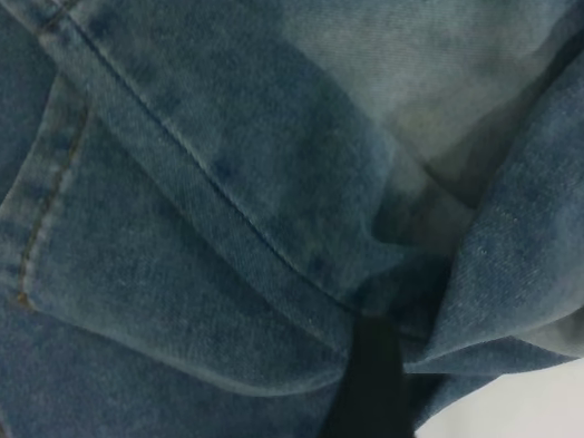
(1) Find the difference in distance from the camera, the surface at (387, 349) versus the surface at (344, 437). Report lengths in mm. Format: JSON
Solution: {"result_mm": 24}
(2) What distance separates the surface at (402, 408) from the camera? Report lengths in mm. Format: JSON
Solution: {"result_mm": 95}
(3) Estimate the distance between the camera and the surface at (389, 338). Report lengths in mm. Format: JSON
Solution: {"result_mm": 112}
(4) Length of the straight line joining the surface at (389, 338) and the surface at (402, 408)? Report lengths in mm. Format: JSON
Solution: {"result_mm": 19}
(5) Distance of the surface at (350, 377) from camera < 44 mm? Format: JSON
Solution: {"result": false}
(6) The surface at (350, 377) to the surface at (387, 349), how far? Report lengths in mm. Format: JSON
Solution: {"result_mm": 11}
